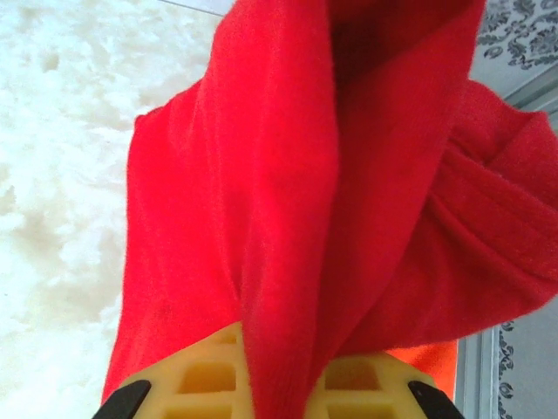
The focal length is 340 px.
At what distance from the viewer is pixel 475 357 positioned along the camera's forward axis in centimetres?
30.2

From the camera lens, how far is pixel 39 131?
10.31 inches

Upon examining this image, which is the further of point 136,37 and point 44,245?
point 136,37

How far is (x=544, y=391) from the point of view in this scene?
0.890 ft

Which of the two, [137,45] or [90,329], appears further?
[137,45]

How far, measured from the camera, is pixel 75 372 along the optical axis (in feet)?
0.766

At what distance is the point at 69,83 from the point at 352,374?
307 millimetres

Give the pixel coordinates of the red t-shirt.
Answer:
(288, 175)

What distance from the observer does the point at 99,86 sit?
0.906 ft

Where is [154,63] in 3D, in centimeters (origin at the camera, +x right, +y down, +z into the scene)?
(-10.5, -12.7, 28.8)

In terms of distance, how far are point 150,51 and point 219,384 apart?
0.295 metres

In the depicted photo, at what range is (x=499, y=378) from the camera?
12.02 inches

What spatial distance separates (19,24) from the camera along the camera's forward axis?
0.905ft

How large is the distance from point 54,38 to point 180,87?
0.108m

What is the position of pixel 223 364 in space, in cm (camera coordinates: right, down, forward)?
(-1.1, 3.1, 7.0)

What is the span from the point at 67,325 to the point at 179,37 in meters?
0.246

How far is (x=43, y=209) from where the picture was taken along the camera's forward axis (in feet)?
0.823

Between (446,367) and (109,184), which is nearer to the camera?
(446,367)
